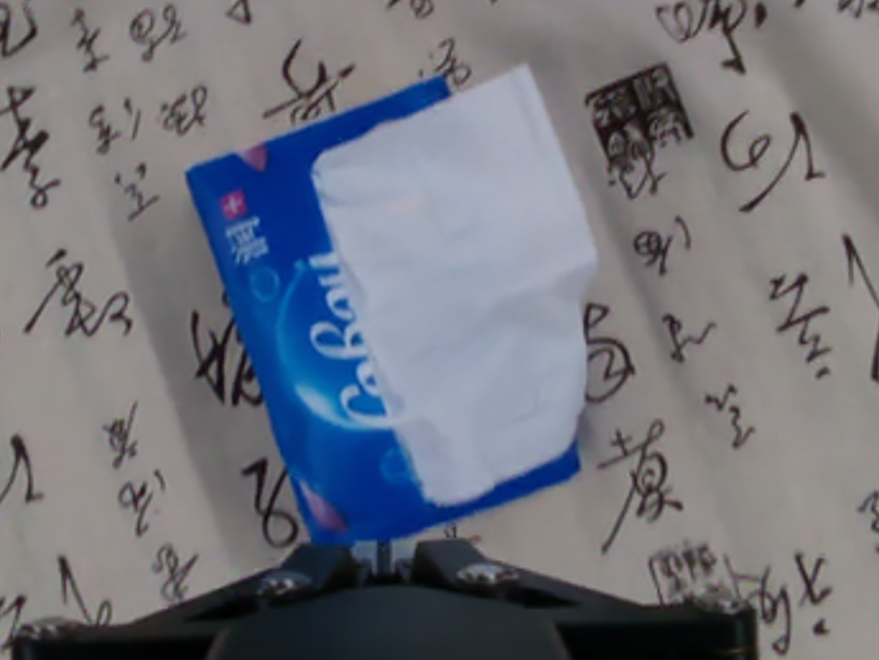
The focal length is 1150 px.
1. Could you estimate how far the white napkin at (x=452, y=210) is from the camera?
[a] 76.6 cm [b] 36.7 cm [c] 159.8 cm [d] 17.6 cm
[b]
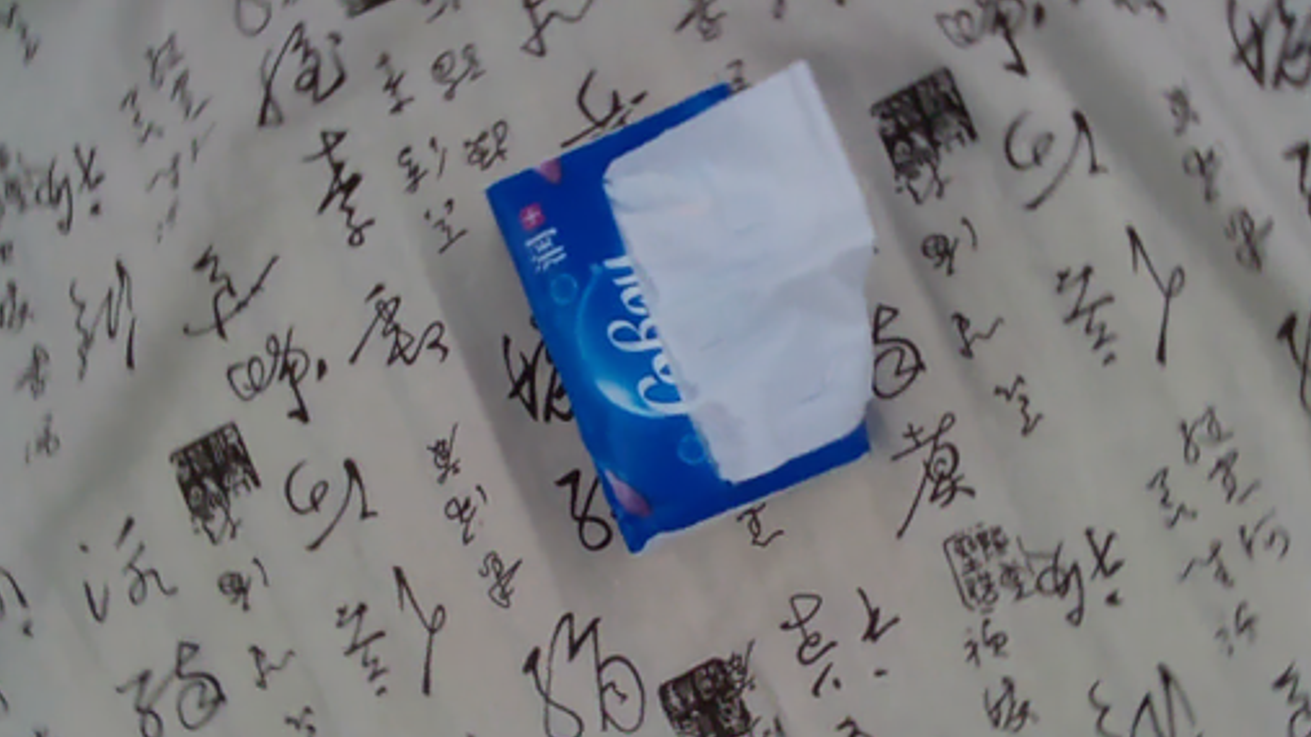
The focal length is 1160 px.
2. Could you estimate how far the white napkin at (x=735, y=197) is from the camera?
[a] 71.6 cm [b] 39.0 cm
[b]
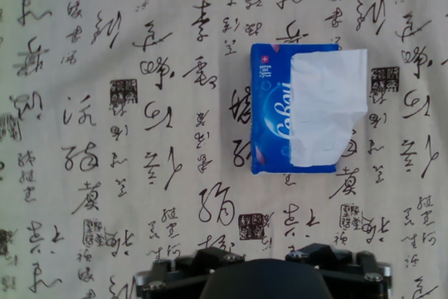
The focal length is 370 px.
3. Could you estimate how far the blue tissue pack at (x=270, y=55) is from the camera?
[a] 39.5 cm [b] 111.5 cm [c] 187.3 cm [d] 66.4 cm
[a]
